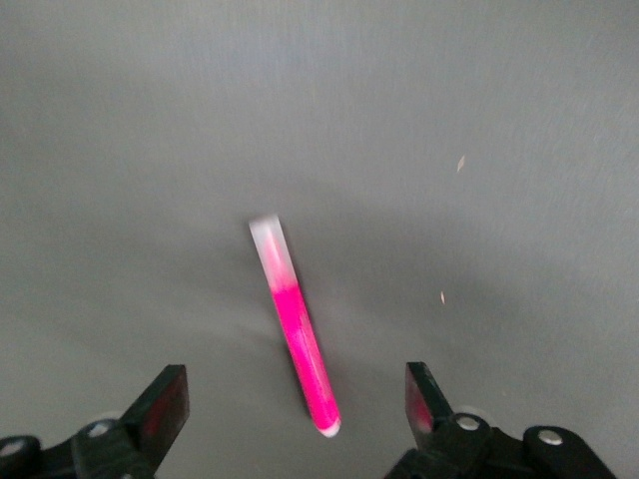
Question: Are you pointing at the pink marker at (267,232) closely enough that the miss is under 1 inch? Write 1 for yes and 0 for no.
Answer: 0

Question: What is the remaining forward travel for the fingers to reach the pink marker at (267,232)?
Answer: about 42 millimeters

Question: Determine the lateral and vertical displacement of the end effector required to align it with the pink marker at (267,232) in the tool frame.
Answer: 18 millimeters left, 65 millimeters up

